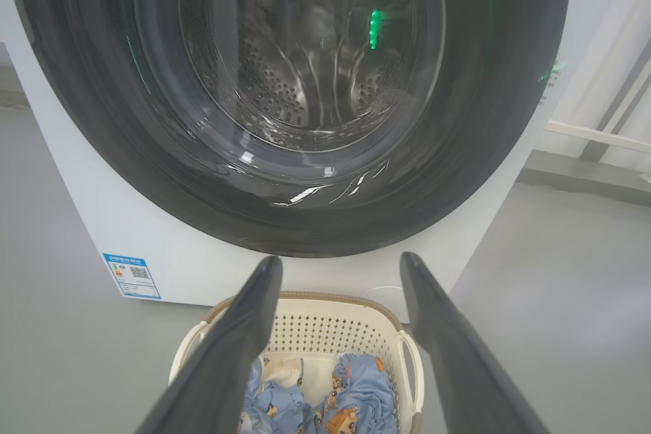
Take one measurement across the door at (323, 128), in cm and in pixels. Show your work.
Physical size ≈ 43.6 cm
Edge pixels: (76, 128), (524, 128)
Size in the image = 524 - 76 = 448 px
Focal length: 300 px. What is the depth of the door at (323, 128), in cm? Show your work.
Distance from the camera = focal length * physical size / size in the image = 300 * 43.6 / 448 = 29.2 cm
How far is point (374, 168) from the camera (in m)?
0.354
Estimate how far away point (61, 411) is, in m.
0.387
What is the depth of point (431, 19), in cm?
25.8
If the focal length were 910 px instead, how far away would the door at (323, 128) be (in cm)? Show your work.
Distance from the camera = focal length * physical size / size in the image = 910 * 43.6 / 448 = 88.6 cm
